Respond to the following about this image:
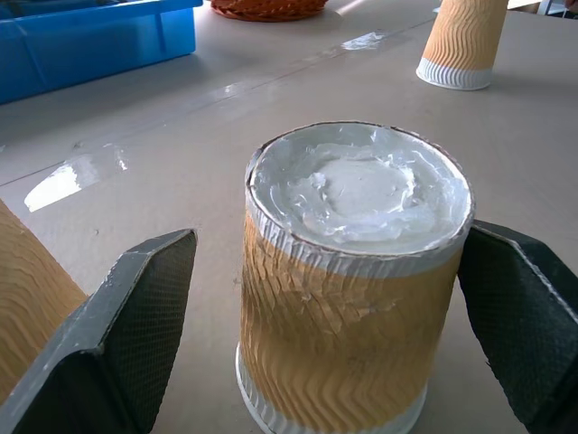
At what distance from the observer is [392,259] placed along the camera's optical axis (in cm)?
6.7

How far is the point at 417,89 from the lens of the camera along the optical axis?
0.324m

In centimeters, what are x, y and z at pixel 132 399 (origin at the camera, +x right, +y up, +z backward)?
(-2.8, -3.2, -6.3)

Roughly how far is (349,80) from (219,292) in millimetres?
266

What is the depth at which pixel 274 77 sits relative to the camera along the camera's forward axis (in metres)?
0.339

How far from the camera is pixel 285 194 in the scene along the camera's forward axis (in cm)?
8.3

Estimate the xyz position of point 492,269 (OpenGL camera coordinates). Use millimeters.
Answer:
(46, -12, -79)

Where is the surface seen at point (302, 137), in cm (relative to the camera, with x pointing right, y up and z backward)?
(0.4, 2.1, -9.5)

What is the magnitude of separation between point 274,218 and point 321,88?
0.274m

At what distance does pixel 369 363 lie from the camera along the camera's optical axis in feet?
0.263

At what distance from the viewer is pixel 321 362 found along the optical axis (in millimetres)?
81

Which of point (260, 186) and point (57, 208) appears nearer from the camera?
point (260, 186)

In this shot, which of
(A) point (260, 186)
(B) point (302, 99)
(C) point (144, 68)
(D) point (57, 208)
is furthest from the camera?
(C) point (144, 68)

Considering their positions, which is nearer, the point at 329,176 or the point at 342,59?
the point at 329,176

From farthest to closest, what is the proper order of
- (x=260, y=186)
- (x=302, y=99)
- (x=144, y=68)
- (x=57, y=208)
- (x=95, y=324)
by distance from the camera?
(x=144, y=68) → (x=302, y=99) → (x=57, y=208) → (x=260, y=186) → (x=95, y=324)

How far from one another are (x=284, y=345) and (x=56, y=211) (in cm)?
15.4

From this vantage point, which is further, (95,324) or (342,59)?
(342,59)

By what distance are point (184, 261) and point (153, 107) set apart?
0.740 ft

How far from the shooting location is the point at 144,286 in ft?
0.225

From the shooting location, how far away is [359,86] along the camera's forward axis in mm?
327

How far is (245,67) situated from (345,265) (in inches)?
13.30

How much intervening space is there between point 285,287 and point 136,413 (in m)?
0.036

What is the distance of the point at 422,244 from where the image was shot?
2.69 inches
